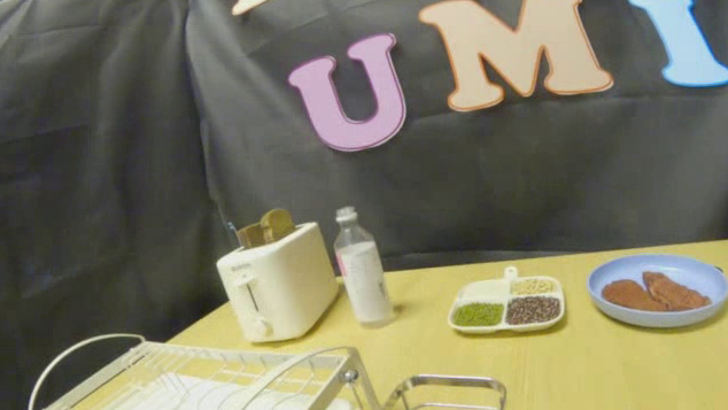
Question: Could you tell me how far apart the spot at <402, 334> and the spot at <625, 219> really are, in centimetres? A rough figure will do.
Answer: 53 centimetres.

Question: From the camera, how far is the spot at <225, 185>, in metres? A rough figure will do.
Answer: 1.09 metres.

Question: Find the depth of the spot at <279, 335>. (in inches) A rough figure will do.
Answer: 22 inches.

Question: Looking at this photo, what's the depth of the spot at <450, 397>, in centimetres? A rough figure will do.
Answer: 31 centimetres.

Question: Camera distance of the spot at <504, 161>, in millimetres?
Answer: 747 millimetres.

